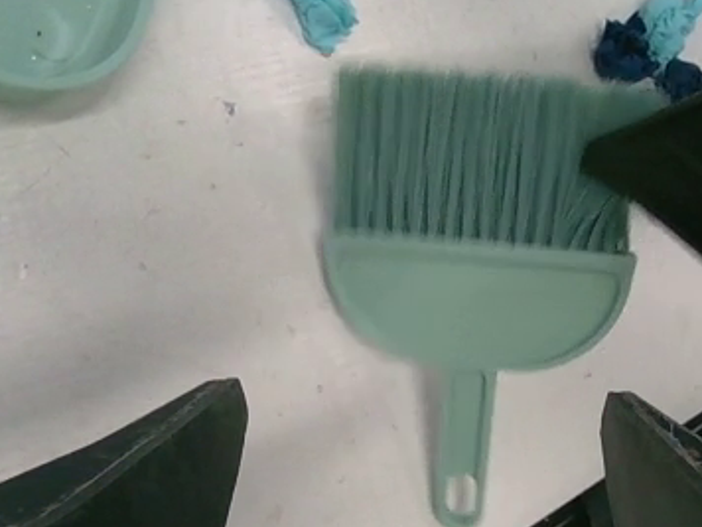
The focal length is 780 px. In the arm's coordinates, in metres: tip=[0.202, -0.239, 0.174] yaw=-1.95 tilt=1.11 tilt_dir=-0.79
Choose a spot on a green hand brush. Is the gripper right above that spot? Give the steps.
Green hand brush: pixel (478, 257)
Spot straight below the gripper: (156, 386)
Offset right in the image ~ 0.103 m
Offset up in the image ~ 0.051 m
Image right, in the arm's axes = (cos(yaw), sin(yaw)) = (cos(-1.95), sin(-1.95)) = (-0.370, -0.929)
Image up, in the arm's axes = (-sin(yaw), cos(yaw)) = (0.929, -0.370)
Move = offset right * image right + offset up * image up = 0.103 * (-0.370, -0.929) + 0.051 * (0.929, -0.370) = (0.009, -0.115) m
New position = tip + move = (0.202, -0.239) + (0.009, -0.115) = (0.211, -0.354) m
Distance to move = sqrt(0.009**2 + (-0.115)**2) = 0.115 m
Lined up (within 0.02 m)? 0.115 >= 0.02, so no
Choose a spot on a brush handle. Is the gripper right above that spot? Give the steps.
Brush handle: pixel (460, 462)
Spot straight below the gripper: (156, 386)
Offset right in the image ~ 0.132 m
Offset up in the image ~ -0.034 m
Image right, in the arm's axes = (cos(yaw), sin(yaw)) = (cos(-1.95), sin(-1.95)) = (-0.370, -0.929)
Image up, in the arm's axes = (-sin(yaw), cos(yaw)) = (0.929, -0.370)
Move = offset right * image right + offset up * image up = 0.132 * (-0.370, -0.929) + (-0.034) * (0.929, -0.370) = (-0.080, -0.110) m
New position = tip + move = (0.202, -0.239) + (-0.080, -0.110) = (0.122, -0.349) m
Distance to move = sqrt((-0.080)**2 + (-0.110)**2) = 0.136 m
Lined up (within 0.02 m)? 0.136 >= 0.02, so no
